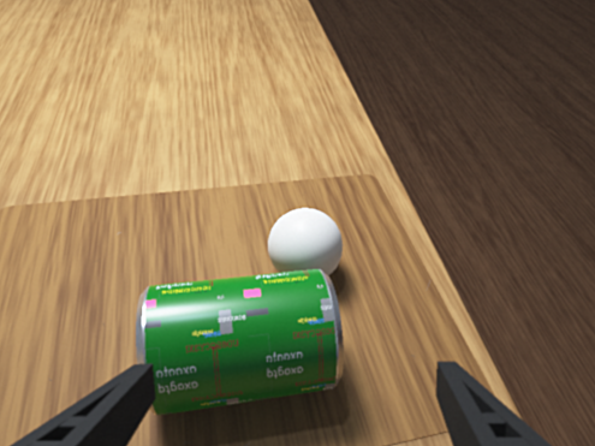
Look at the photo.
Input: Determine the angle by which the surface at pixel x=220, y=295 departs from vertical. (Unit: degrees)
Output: 83 deg.
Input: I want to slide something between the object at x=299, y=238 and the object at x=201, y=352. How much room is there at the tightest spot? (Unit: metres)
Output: 0.018m.
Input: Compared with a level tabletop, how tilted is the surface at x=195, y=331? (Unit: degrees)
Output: 25 deg.
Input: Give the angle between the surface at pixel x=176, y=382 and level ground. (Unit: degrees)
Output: 66 deg.
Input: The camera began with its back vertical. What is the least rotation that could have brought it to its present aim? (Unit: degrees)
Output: 41 deg.
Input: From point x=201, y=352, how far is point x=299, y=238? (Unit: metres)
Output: 0.116m.
